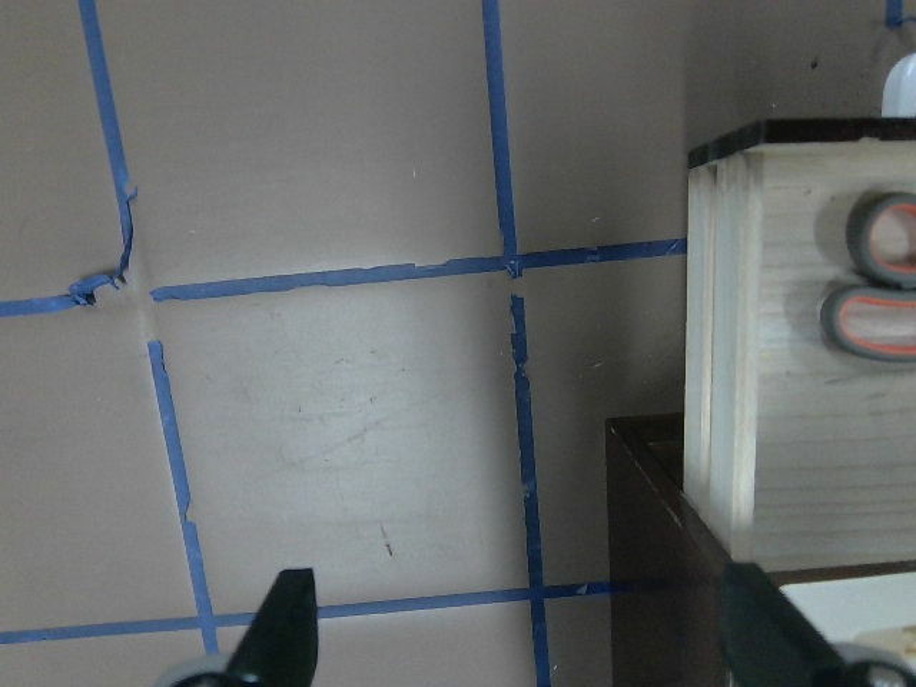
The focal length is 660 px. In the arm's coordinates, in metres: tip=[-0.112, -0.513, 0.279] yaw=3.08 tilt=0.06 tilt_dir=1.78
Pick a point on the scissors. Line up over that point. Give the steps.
Scissors: pixel (869, 321)
Spot straight below the gripper: (476, 360)
Offset right in the image ~ 0.186 m
Offset up in the image ~ 0.039 m
Image right, in the arm's axes = (cos(yaw), sin(yaw)) = (cos(3.08), sin(3.08)) = (-0.998, 0.062)
Image up, in the arm's axes = (-sin(yaw), cos(yaw)) = (-0.062, -0.998)
Move = offset right * image right + offset up * image up = 0.186 * (-0.998, 0.062) + 0.039 * (-0.062, -0.998) = (-0.188, -0.027) m
New position = tip + move = (-0.112, -0.513) + (-0.188, -0.027) = (-0.300, -0.540) m
Distance to move = sqrt((-0.188)**2 + (-0.027)**2) = 0.190 m
Lined up before moving (within 0.02 m)? 0.190 >= 0.02, so no
